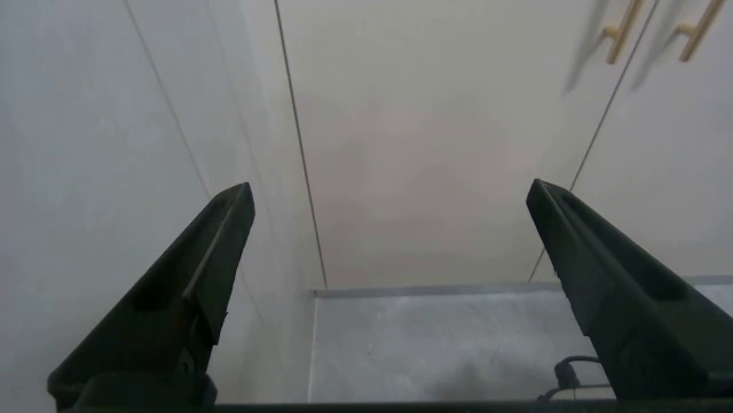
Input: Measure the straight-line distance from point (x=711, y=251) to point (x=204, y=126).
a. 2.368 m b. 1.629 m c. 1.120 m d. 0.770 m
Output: d
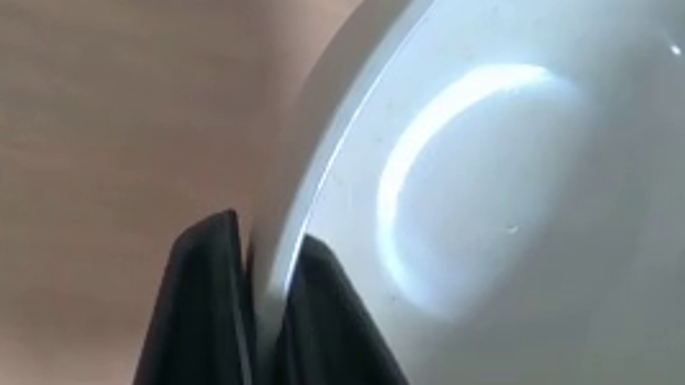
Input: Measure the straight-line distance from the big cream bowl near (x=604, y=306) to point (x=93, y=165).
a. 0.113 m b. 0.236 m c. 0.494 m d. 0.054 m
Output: a
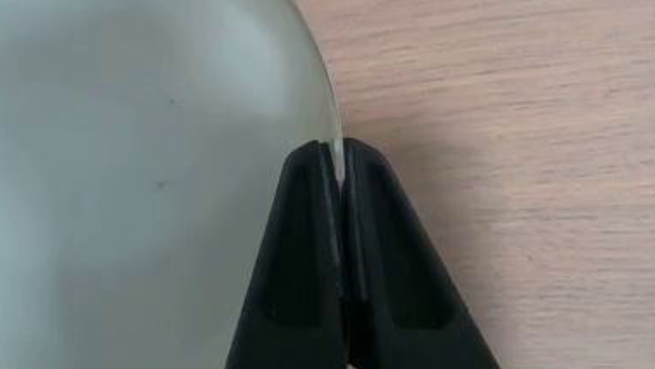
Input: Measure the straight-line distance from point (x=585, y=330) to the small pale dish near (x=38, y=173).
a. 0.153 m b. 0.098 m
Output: a
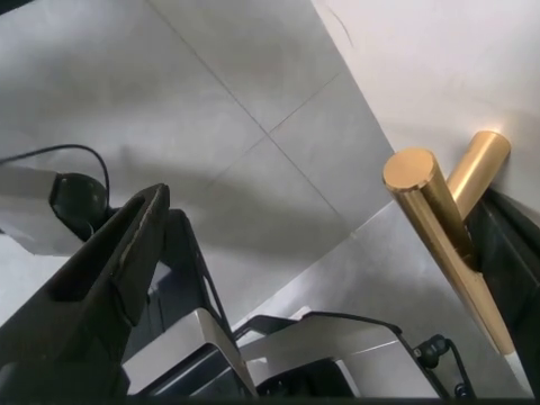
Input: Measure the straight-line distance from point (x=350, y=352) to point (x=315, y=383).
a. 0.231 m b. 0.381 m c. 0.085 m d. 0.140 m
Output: c
